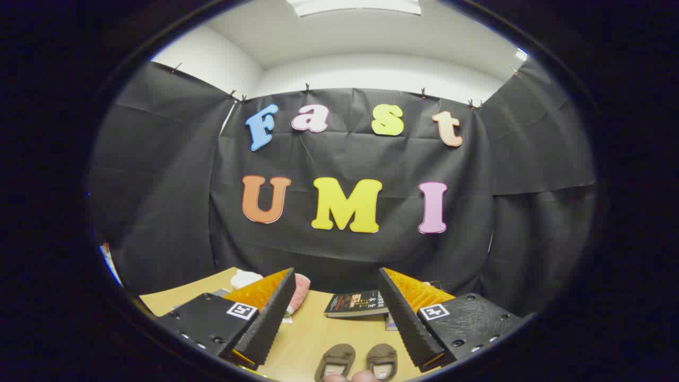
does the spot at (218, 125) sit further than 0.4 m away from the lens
yes

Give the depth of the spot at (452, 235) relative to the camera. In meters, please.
0.79 m

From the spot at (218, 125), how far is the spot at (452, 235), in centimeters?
185 cm

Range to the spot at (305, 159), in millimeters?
951 mm

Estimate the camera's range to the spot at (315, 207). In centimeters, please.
90 cm

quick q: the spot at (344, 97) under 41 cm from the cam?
no

